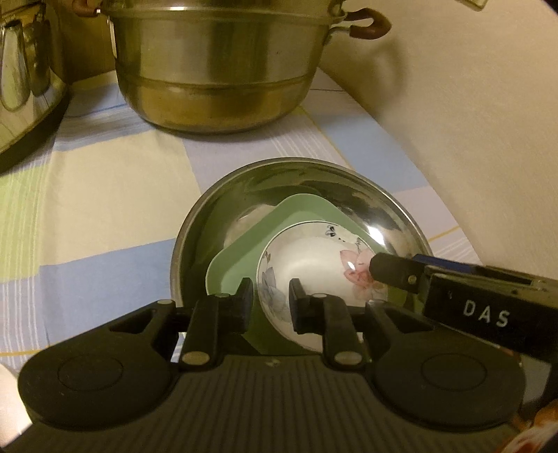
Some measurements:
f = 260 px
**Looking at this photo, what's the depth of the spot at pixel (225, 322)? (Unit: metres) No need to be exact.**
0.09 m

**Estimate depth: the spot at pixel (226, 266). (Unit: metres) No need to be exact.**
0.19 m

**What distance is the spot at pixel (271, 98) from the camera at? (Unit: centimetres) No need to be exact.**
25 cm

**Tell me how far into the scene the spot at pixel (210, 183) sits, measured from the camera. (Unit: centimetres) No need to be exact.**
24 cm

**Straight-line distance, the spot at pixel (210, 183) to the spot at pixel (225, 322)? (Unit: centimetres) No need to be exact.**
17 cm

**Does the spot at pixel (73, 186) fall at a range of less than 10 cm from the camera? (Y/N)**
N

